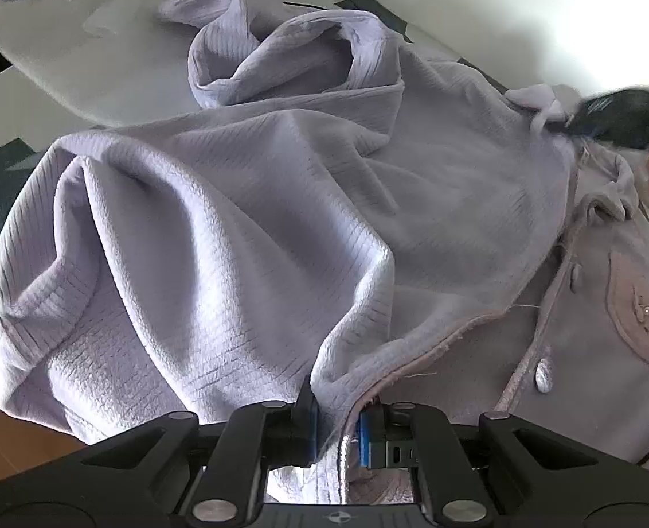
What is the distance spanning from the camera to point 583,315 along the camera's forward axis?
10.62 inches

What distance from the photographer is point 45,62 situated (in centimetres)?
25.0

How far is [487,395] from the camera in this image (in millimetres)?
208

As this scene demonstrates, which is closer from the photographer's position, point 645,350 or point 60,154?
point 60,154

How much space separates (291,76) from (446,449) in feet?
0.84

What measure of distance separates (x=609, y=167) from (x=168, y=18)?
51.7 cm

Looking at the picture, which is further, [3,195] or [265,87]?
[265,87]

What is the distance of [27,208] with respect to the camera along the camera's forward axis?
0.506ft

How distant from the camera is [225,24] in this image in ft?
0.80

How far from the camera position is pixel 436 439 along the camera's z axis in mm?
80

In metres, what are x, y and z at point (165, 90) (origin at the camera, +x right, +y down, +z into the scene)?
(-0.113, -0.124, 0.275)

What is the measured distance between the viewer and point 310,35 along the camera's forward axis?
0.842 feet

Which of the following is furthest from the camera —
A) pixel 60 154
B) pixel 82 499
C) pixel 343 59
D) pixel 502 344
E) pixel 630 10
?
pixel 630 10

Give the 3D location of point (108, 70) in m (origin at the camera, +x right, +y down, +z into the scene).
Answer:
(-0.161, -0.145, 0.268)

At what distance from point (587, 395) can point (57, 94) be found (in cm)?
40.9

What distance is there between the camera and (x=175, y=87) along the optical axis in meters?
0.28

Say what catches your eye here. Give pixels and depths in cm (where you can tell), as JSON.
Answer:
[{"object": "round pearly button", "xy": [543, 376], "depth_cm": 21.7}, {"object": "long white padded table", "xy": [49, 59], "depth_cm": 25.2}, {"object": "pale lilac ribbed fleece garment", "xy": [245, 225]}]

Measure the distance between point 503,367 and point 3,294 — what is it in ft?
0.84
